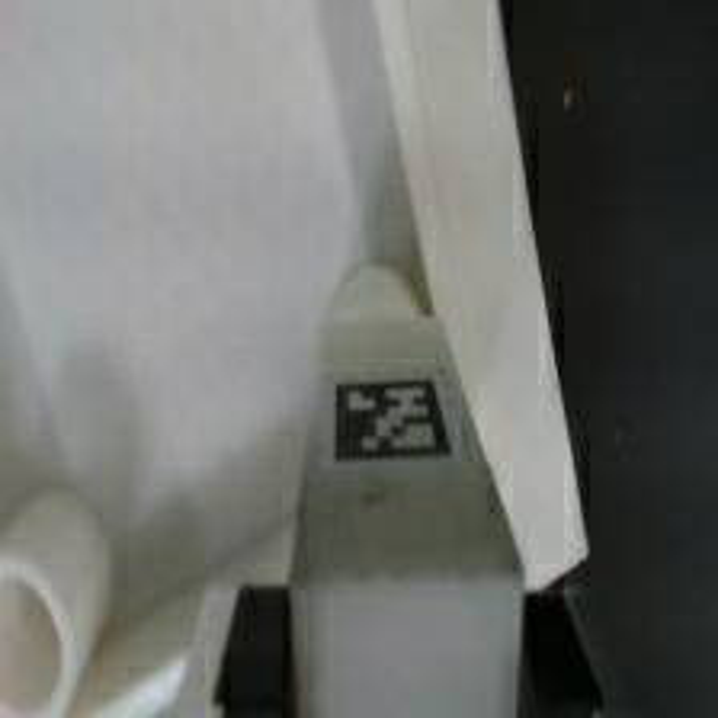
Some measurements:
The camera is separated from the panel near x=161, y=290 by 6.2 inches.
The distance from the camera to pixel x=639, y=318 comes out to 6.3 inches.
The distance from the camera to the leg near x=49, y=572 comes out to 5.8 inches.
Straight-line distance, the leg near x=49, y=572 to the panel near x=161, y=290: 2.2 inches.
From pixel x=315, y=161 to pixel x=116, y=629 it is 4.5 inches.
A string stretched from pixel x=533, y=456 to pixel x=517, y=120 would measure 2.2 inches.
